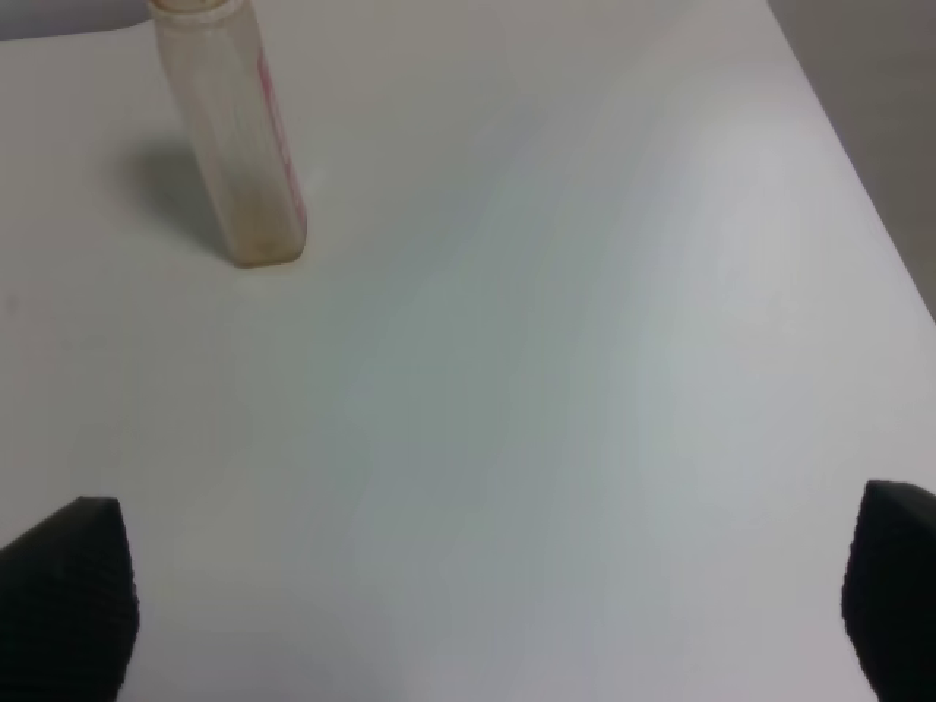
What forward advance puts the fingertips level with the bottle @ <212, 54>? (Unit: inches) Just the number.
11.2
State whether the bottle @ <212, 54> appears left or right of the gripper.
left
